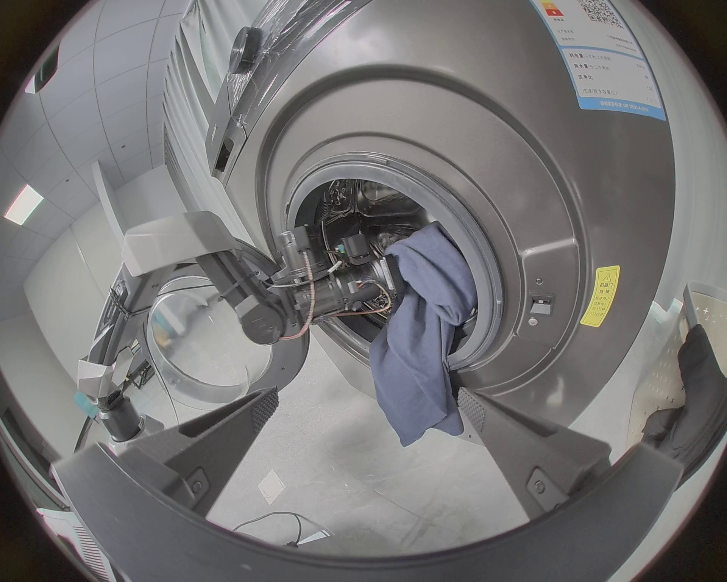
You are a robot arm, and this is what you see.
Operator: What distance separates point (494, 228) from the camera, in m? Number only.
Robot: 0.126
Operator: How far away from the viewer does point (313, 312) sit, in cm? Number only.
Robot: 23.8
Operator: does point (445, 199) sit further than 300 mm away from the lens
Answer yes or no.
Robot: No.
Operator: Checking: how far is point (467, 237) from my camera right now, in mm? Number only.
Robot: 138
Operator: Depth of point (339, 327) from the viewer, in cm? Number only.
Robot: 41.6
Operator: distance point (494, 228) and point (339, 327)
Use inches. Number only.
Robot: 13.8
